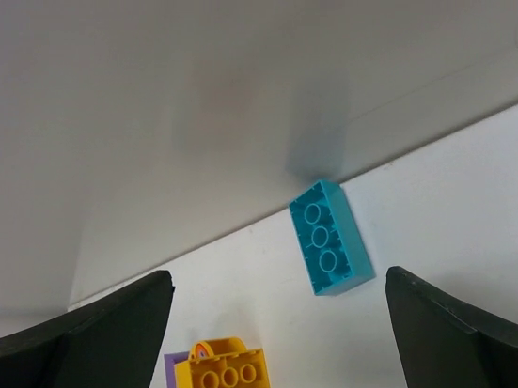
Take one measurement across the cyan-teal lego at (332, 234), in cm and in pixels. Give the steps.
Physical size: about 3.7 cm
Endpoints: (301, 247), (356, 226)
Size in the image = sqrt((356 - 301)^2 + (247 - 226)^2) = 59 px
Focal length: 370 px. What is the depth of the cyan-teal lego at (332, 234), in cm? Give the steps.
Distance from the camera = focal length * physical size / size in the image = 370 * 3.7 / 59 = 23.2 cm
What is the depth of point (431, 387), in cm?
10.3
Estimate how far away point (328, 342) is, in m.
0.240
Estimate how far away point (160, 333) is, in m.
0.134
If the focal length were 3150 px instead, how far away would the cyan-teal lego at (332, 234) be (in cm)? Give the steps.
Distance from the camera = focal length * physical size / size in the image = 3150 * 3.7 / 59 = 197.5 cm
